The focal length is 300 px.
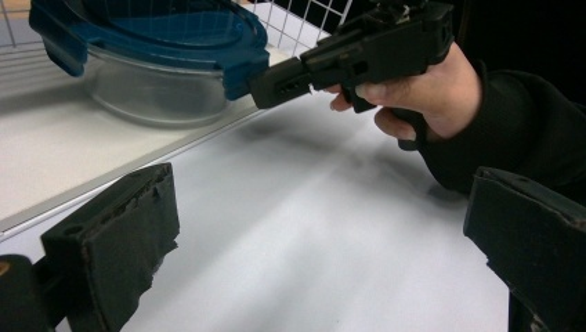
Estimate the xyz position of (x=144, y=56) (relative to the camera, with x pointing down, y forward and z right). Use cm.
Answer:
(-7.0, 18.8, -9.4)

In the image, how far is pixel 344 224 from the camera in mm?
237

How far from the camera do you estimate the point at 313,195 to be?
0.249 m

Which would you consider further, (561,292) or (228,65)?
(228,65)

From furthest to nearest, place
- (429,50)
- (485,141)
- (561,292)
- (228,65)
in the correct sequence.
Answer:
1. (485,141)
2. (228,65)
3. (429,50)
4. (561,292)

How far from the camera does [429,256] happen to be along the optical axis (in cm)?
23.9

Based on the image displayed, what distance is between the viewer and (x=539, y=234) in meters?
0.066

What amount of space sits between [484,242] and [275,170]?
0.188 meters

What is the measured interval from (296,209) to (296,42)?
0.298 metres

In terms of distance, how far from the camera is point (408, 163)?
1.078 ft

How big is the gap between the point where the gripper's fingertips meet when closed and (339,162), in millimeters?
182

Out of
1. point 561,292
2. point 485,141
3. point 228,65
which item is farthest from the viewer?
point 485,141

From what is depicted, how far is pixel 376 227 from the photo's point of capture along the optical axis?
0.245 meters

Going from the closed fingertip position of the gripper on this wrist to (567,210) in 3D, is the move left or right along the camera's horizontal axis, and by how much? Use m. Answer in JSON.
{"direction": "right", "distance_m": 0.048}

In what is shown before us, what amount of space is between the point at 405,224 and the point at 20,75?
0.325 metres

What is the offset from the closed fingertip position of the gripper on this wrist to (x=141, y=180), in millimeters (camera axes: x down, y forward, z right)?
(-4, -43, -45)

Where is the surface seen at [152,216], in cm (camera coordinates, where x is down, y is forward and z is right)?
(1.2, 7.0, -3.3)

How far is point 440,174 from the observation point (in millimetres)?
260

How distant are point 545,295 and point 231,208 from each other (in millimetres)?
180

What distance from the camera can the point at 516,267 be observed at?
73 millimetres

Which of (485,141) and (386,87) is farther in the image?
(485,141)

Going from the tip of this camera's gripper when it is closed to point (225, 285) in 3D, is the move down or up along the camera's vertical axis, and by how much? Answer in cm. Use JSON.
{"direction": "down", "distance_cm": 6.2}

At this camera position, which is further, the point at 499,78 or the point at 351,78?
the point at 499,78

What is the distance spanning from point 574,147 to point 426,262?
0.139m

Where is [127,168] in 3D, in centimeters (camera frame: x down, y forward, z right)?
(0.1, 20.0, -11.1)

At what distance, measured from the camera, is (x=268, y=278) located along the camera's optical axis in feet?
0.609
